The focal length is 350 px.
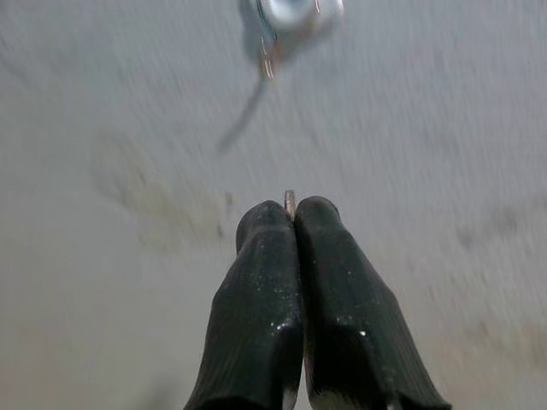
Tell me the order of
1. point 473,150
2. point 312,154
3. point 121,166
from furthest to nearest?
point 121,166 → point 312,154 → point 473,150

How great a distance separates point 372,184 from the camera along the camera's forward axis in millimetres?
190

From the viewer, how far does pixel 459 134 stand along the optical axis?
0.166 m

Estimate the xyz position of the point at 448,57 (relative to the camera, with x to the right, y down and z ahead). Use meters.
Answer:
(0.080, -0.065, 0.157)

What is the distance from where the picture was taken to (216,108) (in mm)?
210

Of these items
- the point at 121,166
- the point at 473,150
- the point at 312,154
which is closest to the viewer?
the point at 473,150

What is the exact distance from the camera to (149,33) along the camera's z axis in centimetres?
21.1

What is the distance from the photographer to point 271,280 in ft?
0.204

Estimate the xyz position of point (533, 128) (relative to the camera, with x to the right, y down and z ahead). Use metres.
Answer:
(0.116, -0.032, 0.154)

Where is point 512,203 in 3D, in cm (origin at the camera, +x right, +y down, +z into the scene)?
(11.5, 0.1, 16.7)

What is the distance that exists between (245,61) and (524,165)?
0.149 meters

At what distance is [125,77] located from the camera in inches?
8.97

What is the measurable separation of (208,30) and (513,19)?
0.481ft

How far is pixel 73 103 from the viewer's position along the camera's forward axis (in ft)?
0.828

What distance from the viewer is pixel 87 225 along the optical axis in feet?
0.962

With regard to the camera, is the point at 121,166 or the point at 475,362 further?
the point at 121,166

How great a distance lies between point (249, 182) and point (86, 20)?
149mm

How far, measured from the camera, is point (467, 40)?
15.2cm

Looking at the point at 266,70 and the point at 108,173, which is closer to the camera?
the point at 266,70

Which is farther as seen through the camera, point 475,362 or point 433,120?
point 475,362

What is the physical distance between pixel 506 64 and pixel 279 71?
105mm

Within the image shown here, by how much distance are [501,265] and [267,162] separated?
0.449ft

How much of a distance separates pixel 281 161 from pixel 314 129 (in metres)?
0.028
